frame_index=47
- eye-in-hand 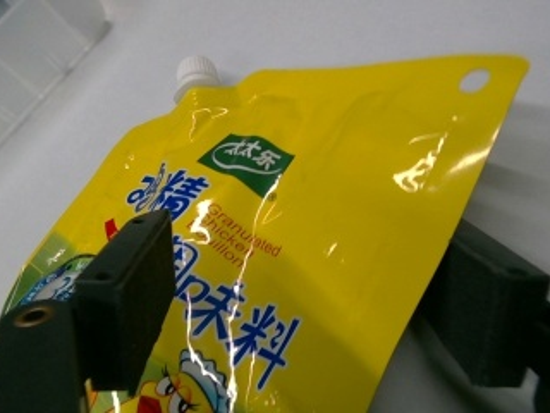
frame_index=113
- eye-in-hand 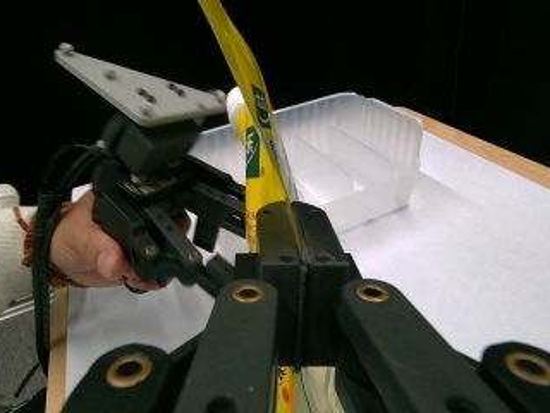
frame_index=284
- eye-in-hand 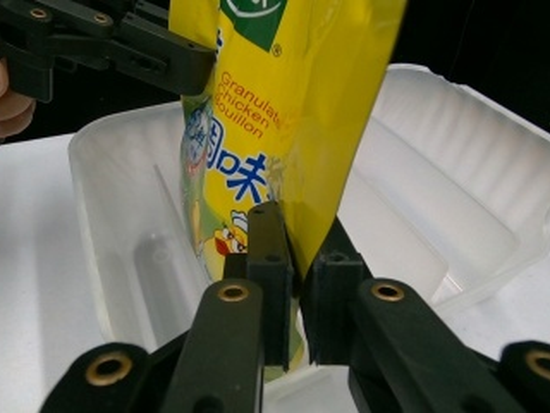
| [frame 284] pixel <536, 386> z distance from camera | 5.0 cm. |
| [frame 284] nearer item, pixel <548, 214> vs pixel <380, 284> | Pixel <380, 284>. |
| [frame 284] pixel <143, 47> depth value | 15.4 cm. |
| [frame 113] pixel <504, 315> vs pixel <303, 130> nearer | Pixel <504, 315>. |
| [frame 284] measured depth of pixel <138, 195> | 23.2 cm. |
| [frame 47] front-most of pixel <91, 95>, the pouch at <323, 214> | The pouch at <323, 214>. |
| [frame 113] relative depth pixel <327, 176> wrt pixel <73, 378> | 14.0 cm. |
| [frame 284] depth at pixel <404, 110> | 27.7 cm. |
